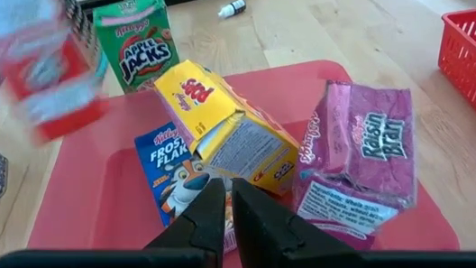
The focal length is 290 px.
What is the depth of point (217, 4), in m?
0.53
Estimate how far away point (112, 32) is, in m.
0.28
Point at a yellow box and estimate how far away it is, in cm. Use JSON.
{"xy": [241, 142], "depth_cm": 17.2}
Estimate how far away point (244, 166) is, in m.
0.18
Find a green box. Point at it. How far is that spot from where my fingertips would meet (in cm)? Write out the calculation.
Where the fingertips would meet: pixel (225, 189), depth ≈ 10.9 cm
Green box: pixel (130, 21), depth ≈ 28.4 cm
Forward = object depth - fingertip depth = 28.4 - 10.9 = 17.5 cm
Right of the fingertips ≈ -7.6 cm
Down from the fingertips ≈ -13.4 cm
Straight-line distance = √(forward² + right² + down²) = √(17.5² + (-7.6)² + (-13.4)²) = 23.3 cm
